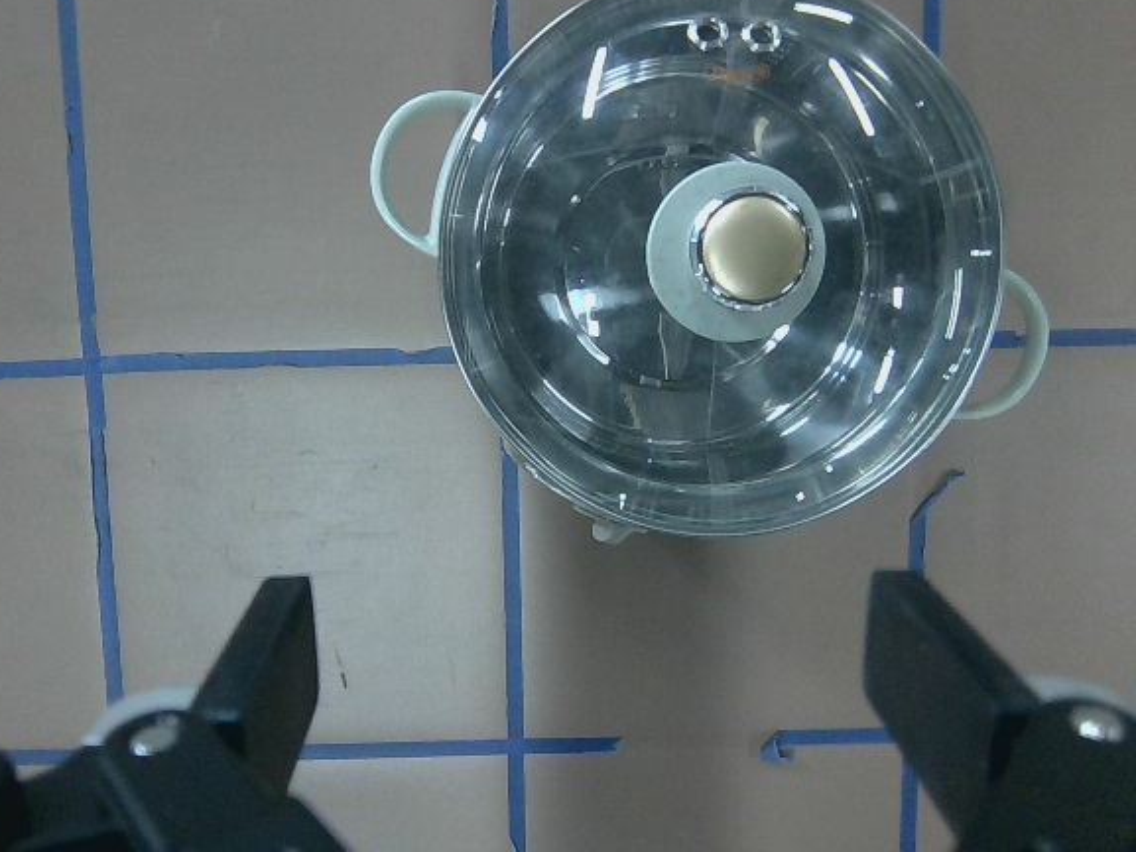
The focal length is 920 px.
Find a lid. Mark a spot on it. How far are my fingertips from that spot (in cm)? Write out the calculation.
Where the fingertips would meet: at (588, 599), depth ≈ 15.9 cm
Lid: at (566, 302), depth ≈ 45.8 cm
Ahead = object depth - fingertip depth = 45.8 - 15.9 = 29.9 cm
Right of the fingertips ≈ 1.0 cm
Down from the fingertips ≈ -7.6 cm
Distance = √(ahead² + right² + down²) = √(29.9² + 1.0² + (-7.6)²) = 30.9 cm
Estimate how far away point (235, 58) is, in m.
0.51
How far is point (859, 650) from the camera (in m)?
0.55
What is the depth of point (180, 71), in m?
0.51
